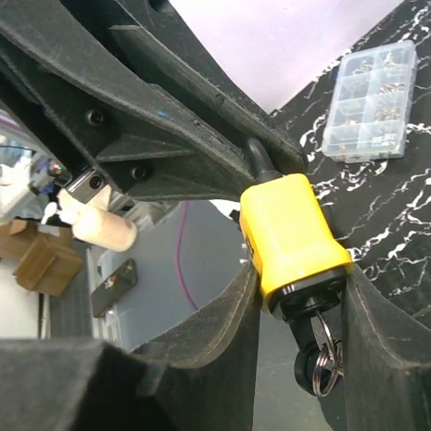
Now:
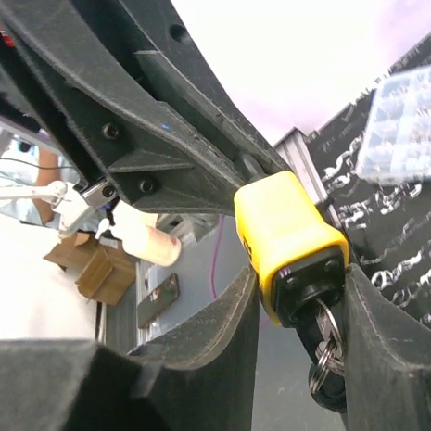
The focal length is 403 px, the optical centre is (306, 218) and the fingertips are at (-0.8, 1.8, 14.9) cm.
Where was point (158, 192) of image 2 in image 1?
[151, 178]
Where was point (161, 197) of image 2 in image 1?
[156, 184]
